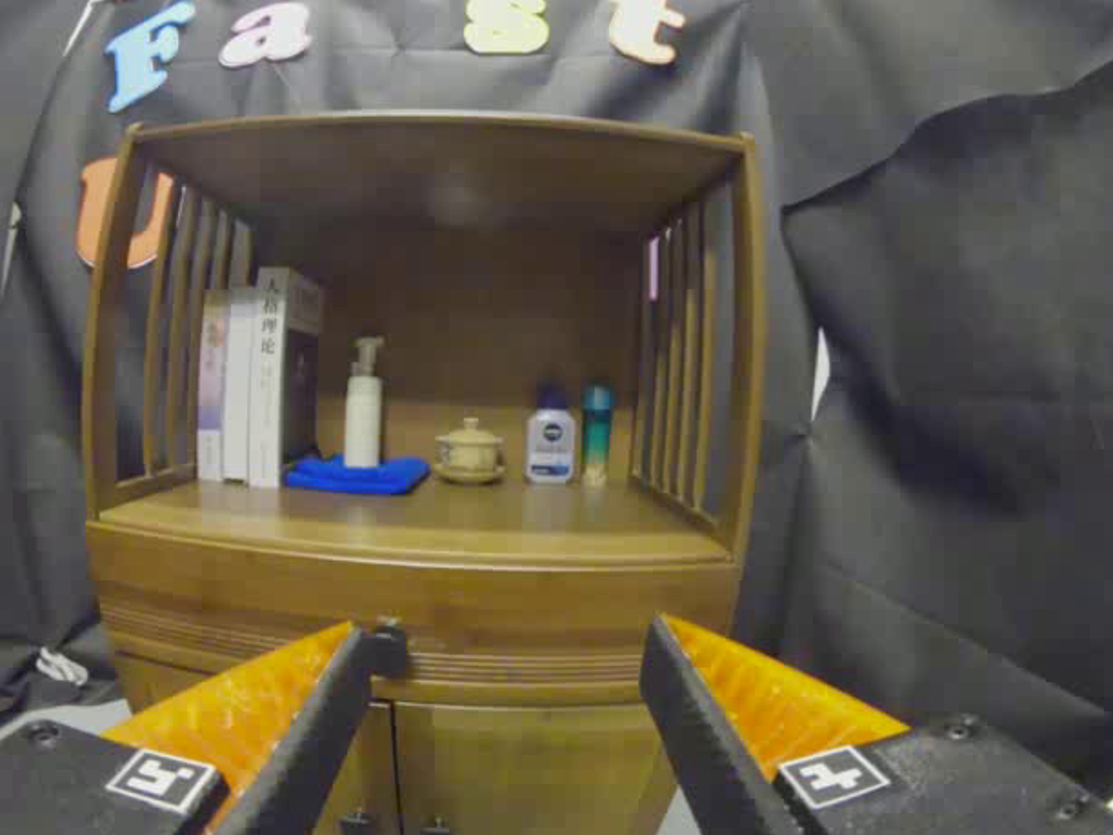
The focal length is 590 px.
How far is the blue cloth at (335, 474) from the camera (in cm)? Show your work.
Physical size ≈ 15.6 cm
Opposite edges: (288, 473), (424, 476)
Size in the image = √((424 − 288)² + (476 − 473)²) = 136 px
Depth = focal length × physical size / size in the image = 590 × 15.6 / 136 = 67.7 cm
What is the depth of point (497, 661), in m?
0.424
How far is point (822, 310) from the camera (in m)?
0.990
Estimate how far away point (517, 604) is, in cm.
42.2
